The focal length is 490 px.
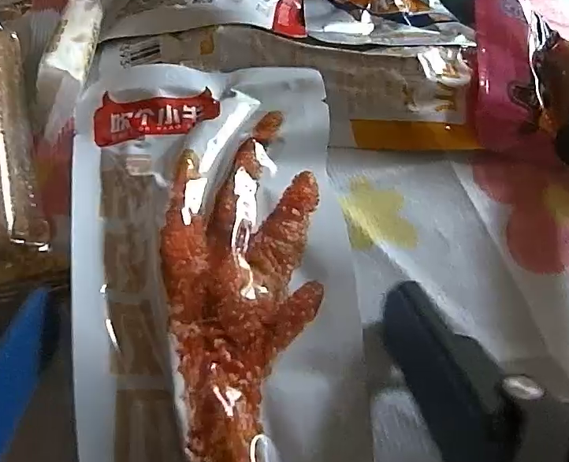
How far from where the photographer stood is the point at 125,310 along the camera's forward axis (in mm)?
103

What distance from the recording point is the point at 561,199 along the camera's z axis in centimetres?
15.2

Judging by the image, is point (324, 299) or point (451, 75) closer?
point (324, 299)

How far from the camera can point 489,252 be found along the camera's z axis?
0.138 metres

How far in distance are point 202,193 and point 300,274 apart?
3.0 cm

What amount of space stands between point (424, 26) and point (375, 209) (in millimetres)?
78

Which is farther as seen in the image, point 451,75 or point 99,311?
point 451,75

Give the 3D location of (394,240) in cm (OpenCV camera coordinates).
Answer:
(3.1, 0.3, 13.7)

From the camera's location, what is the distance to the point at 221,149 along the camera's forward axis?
124mm

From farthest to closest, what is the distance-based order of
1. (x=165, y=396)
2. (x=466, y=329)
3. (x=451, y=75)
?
(x=451, y=75) → (x=466, y=329) → (x=165, y=396)

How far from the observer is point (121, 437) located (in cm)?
9.1

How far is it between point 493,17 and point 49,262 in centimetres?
17.1

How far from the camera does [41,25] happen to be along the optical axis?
0.565ft

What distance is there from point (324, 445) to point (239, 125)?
0.276ft

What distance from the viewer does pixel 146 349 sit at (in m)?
0.099

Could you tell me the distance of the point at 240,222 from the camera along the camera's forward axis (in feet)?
0.371

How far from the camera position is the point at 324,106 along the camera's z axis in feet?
0.431

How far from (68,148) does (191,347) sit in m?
0.082

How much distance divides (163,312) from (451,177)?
10.1cm

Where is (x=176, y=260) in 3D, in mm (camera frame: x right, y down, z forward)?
(-23, 7, 104)

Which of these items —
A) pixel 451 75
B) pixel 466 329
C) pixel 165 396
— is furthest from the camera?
pixel 451 75

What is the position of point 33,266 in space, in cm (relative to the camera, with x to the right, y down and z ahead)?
(-6.1, 1.0, 10.9)

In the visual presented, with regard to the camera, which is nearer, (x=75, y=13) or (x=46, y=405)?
(x=46, y=405)
